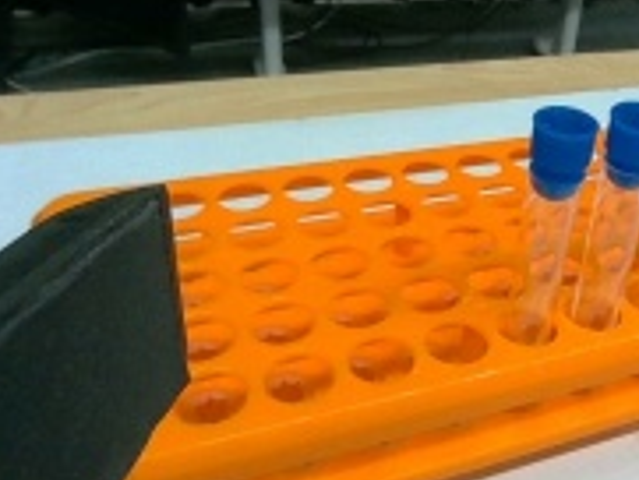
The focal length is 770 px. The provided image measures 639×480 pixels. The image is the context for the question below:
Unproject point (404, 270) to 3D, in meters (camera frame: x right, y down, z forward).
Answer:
(0.028, 0.010, 0.247)

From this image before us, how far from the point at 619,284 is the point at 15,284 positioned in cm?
17.9

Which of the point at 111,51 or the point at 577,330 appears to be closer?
the point at 577,330

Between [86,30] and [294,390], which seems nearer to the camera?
[294,390]

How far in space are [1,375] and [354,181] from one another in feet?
0.790

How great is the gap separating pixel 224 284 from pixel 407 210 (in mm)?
71

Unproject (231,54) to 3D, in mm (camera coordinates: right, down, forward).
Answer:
(-217, -474, 2020)

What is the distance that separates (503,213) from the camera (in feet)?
0.890

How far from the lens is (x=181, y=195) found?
0.939ft

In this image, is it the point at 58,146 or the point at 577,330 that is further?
the point at 58,146

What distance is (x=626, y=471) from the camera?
237mm

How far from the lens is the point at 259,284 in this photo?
0.250 metres

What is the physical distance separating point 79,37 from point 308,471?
200.1 centimetres

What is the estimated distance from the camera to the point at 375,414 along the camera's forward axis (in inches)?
8.05

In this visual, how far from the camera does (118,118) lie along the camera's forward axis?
47.0cm

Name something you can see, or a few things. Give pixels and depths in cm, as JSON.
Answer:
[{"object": "tubes", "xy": [633, 150], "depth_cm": 18.3}, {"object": "rack", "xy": [407, 308], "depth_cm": 23.2}]

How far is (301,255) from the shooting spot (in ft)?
0.835

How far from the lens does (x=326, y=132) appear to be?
1.357ft
